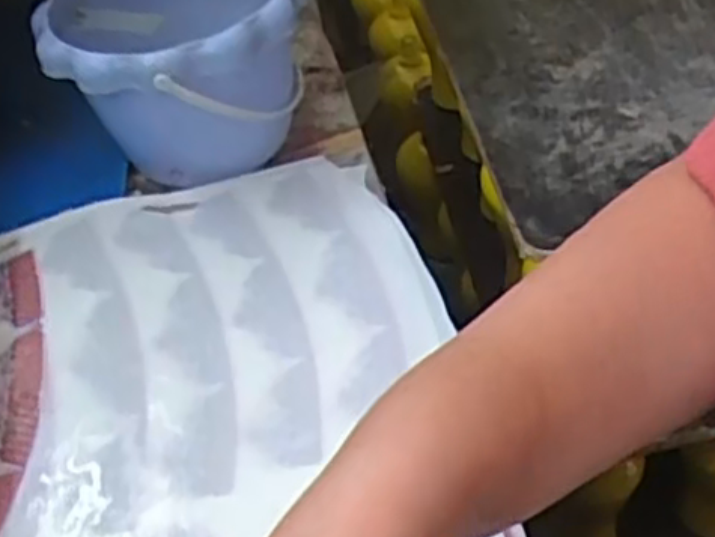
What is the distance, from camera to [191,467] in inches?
18.60

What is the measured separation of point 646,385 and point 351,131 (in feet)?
1.218

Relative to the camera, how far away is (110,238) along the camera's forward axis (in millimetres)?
580

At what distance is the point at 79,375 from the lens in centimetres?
52.5

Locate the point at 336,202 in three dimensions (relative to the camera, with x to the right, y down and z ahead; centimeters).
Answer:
(-1.3, -4.1, 60.4)

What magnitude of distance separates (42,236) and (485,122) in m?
0.360

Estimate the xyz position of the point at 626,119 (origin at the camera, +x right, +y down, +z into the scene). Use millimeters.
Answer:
(219, -121, 768)

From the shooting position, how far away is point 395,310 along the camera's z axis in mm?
536

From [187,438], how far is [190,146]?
0.190 metres

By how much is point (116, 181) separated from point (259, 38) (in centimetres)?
15.4

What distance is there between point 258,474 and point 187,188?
8.90 inches

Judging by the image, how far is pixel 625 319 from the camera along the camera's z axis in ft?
1.107

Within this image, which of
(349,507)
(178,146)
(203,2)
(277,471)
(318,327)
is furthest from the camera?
(203,2)

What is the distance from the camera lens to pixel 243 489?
1.517 feet

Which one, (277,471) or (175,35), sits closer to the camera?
(277,471)

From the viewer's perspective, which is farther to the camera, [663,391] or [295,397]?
[295,397]

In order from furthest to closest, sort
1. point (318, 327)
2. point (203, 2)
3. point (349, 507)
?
point (203, 2), point (318, 327), point (349, 507)

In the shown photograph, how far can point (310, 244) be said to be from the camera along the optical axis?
22.76 inches

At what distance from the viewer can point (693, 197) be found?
361 millimetres

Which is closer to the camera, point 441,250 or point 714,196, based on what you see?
point 714,196

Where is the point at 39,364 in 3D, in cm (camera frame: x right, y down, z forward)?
(-16.6, 5.0, 53.2)

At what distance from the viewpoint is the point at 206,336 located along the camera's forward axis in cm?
54.0

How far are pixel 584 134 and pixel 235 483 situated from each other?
42.8cm
